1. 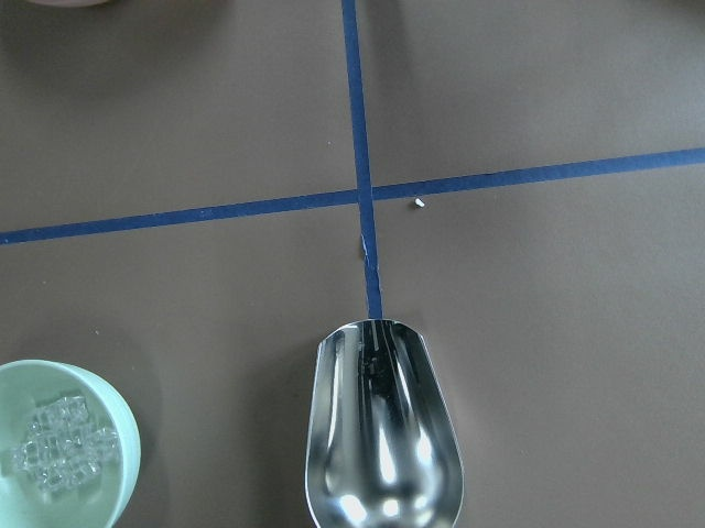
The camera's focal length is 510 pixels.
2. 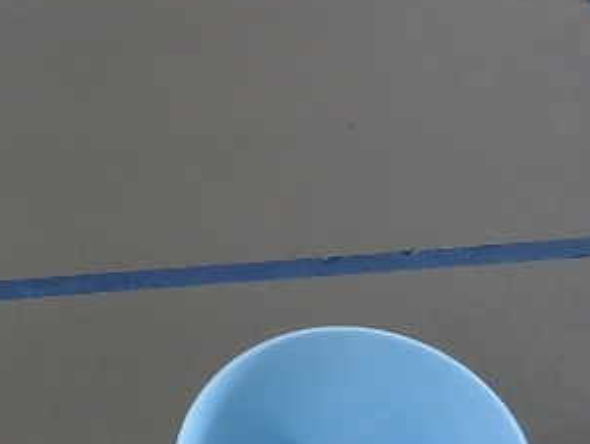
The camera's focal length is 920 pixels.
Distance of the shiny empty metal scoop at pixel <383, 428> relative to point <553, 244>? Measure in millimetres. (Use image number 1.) 168
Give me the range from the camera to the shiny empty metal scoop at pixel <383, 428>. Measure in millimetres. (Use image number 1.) 327
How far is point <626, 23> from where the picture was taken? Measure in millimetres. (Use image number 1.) 351
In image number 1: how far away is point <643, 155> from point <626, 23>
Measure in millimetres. 94
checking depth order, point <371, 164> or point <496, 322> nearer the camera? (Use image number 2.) point <496, 322>
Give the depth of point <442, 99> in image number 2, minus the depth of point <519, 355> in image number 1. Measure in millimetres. 84
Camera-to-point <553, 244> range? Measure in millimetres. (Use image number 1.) 348
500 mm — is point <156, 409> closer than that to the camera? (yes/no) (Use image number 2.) yes
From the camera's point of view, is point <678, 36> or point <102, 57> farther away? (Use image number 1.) point <102, 57>
